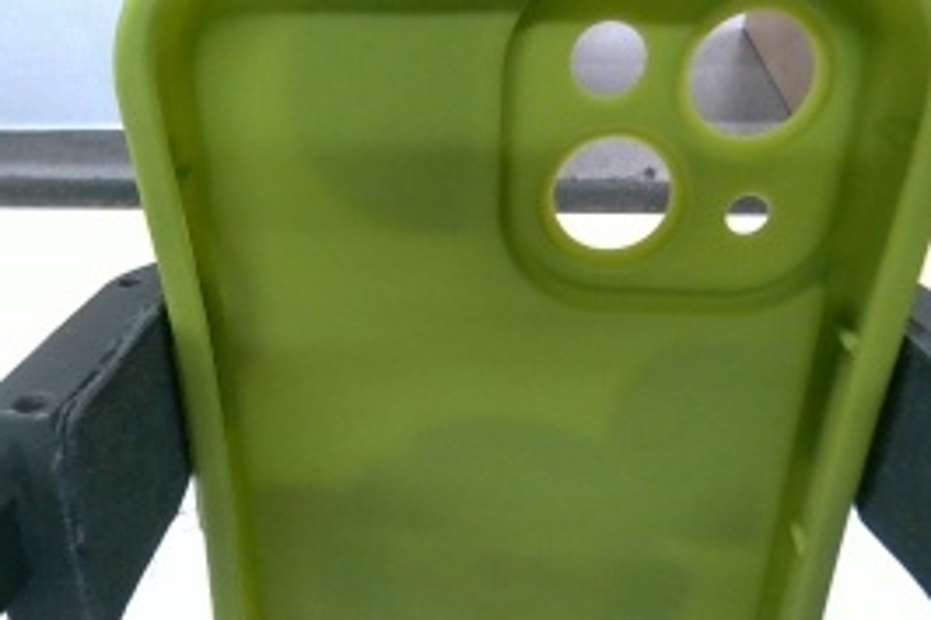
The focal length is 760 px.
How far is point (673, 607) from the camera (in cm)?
9.4
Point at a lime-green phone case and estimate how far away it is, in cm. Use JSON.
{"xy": [537, 359], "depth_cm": 8.3}
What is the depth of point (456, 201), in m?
0.08
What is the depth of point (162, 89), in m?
0.07
